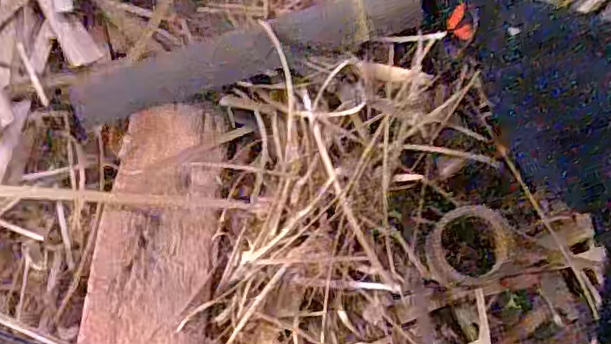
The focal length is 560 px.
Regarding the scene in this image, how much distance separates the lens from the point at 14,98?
2.073 ft

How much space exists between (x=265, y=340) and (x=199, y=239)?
11.9 centimetres

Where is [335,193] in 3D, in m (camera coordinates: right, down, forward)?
(0.028, 0.020, 0.538)

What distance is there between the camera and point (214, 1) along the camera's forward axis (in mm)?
689

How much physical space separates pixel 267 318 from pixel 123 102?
0.981 ft

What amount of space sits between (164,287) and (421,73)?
1.073 ft

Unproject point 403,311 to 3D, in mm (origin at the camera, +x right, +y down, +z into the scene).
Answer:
(96, 137, 551)

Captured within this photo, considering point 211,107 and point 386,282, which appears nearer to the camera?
point 386,282

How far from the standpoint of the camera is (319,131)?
56.6 cm

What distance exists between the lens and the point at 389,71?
56.4cm

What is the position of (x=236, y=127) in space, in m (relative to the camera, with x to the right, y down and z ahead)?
(-0.073, -0.047, 0.597)

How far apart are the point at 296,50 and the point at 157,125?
0.171m

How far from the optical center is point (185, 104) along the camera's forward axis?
0.616 metres

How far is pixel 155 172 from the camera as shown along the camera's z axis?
593mm

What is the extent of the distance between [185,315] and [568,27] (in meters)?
0.520

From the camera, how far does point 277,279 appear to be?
0.541 metres

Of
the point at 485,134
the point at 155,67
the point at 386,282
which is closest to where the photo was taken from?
the point at 386,282

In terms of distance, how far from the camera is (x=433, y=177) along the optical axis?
0.565m

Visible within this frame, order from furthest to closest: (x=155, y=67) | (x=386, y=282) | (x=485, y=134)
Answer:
(x=155, y=67) → (x=485, y=134) → (x=386, y=282)

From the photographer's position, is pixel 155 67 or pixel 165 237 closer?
pixel 165 237

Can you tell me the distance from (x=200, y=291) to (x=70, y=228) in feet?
0.565

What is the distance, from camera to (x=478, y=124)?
23.24 inches
